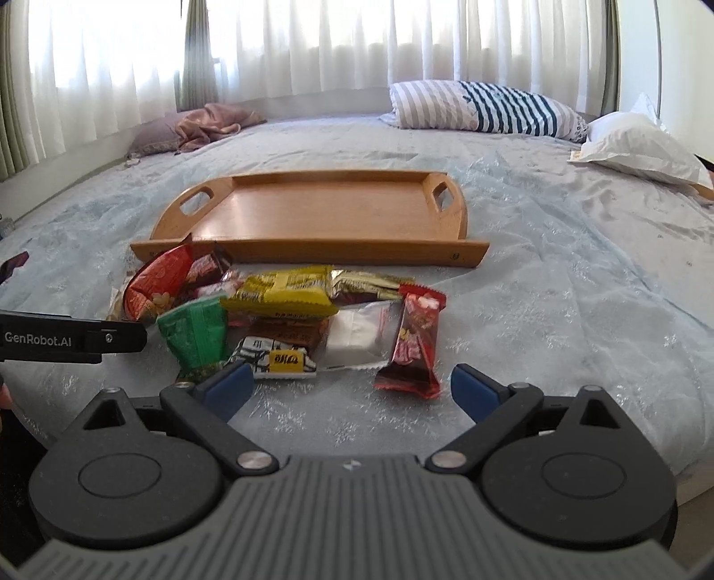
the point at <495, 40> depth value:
128.1 cm
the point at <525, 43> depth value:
124.8 cm
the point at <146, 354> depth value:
20.7 cm
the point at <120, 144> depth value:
113.2 cm
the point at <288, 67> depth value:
152.2 cm
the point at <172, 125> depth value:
112.7 cm
